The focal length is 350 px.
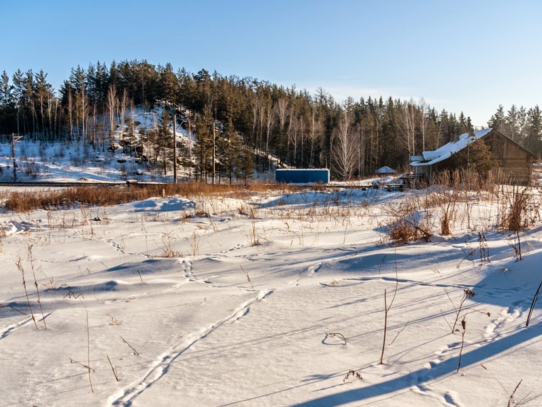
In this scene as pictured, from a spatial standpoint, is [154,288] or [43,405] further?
[154,288]

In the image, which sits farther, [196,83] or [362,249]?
[196,83]

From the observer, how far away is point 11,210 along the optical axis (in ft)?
43.0

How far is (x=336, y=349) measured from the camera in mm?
2107

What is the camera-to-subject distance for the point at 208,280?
3869 millimetres

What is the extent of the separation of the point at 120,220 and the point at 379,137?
2164 inches

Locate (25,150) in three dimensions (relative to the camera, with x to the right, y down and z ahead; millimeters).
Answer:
(-35424, -7627, 51354)

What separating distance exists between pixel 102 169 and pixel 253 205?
116 ft

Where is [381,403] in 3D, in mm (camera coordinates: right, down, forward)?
(497, 899, 1548)

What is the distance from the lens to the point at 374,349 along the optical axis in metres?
2.09

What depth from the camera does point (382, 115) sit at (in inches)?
2859

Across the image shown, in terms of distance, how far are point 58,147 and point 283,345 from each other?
60.1 metres

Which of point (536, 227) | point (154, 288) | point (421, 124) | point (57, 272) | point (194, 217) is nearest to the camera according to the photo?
point (154, 288)

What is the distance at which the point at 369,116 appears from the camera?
61.7m

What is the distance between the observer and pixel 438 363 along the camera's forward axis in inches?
74.5

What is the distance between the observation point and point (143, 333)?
8.08 feet

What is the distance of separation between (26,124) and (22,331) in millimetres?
76309

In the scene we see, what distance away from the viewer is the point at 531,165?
30826 millimetres

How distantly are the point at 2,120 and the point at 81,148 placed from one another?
24227 mm

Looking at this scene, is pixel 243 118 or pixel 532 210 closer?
pixel 532 210

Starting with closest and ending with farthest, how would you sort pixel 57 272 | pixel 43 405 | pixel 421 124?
pixel 43 405 → pixel 57 272 → pixel 421 124

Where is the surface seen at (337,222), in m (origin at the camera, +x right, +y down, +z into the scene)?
(1.65, 0.46, 8.52)

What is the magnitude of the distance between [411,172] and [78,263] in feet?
140
